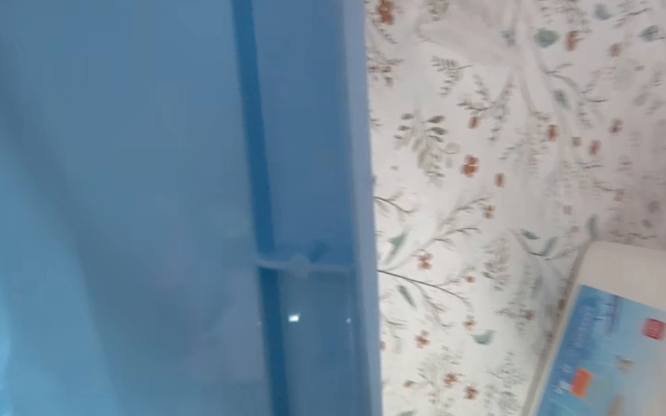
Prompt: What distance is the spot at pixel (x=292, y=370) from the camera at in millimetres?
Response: 98

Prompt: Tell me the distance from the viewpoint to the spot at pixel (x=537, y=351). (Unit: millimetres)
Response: 457

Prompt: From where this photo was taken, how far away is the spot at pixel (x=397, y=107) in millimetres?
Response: 320

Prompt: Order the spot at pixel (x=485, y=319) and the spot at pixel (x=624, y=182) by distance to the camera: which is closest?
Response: spot at pixel (x=485, y=319)

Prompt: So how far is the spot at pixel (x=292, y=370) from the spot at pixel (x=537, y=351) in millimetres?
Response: 435

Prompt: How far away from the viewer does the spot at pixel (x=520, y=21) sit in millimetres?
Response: 365

